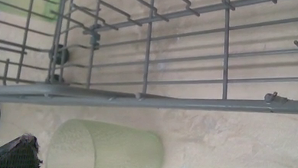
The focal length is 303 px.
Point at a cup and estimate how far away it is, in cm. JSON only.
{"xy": [103, 160], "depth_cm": 28.0}
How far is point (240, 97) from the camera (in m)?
0.326
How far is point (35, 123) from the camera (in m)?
0.546
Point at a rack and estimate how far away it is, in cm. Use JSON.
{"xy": [226, 23], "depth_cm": 32.2}
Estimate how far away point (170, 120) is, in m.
0.373
